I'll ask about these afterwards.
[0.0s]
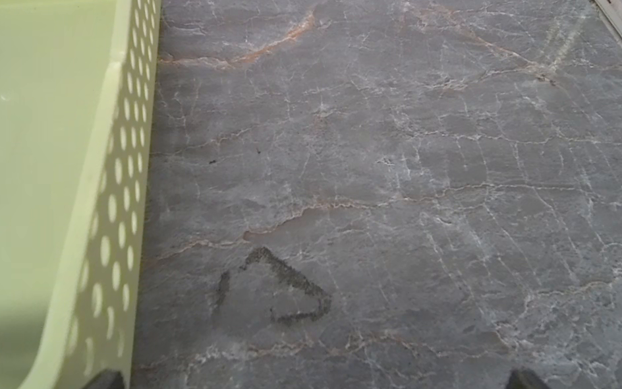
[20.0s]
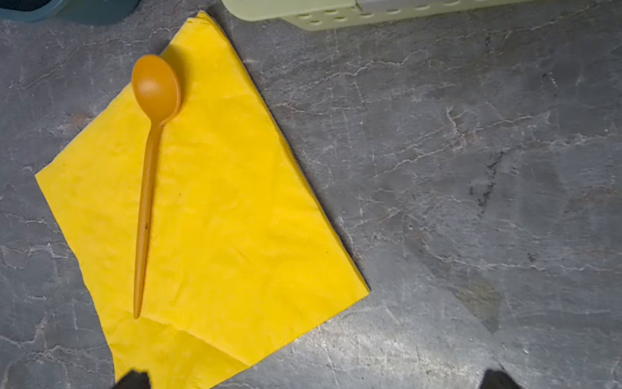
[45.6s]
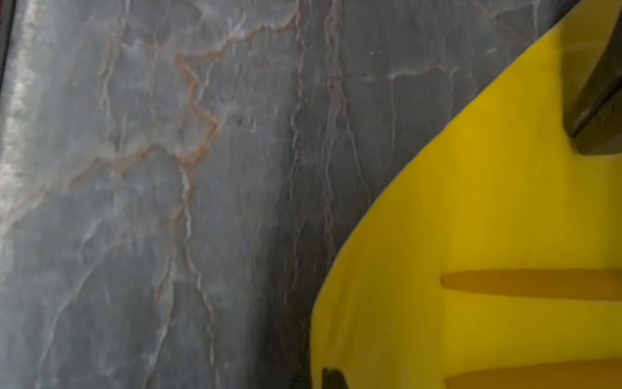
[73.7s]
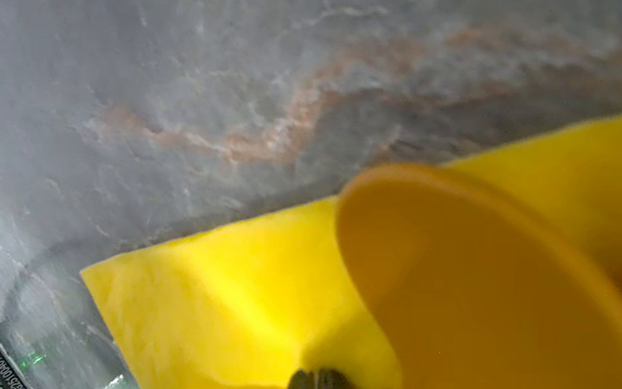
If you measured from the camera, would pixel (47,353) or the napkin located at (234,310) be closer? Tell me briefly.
The napkin located at (234,310) is nearer.
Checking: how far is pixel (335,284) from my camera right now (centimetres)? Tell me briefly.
About 8.5 cm from the camera.
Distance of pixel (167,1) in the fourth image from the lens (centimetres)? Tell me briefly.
It's roughly 9.0 cm from the lens.
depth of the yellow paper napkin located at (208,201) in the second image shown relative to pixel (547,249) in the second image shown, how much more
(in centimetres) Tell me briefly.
About 7.1 cm further away.
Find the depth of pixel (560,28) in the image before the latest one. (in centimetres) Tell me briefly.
Roughly 13.8 cm from the viewpoint.
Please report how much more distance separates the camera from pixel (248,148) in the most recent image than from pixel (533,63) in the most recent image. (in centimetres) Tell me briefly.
Something like 3.8 cm.
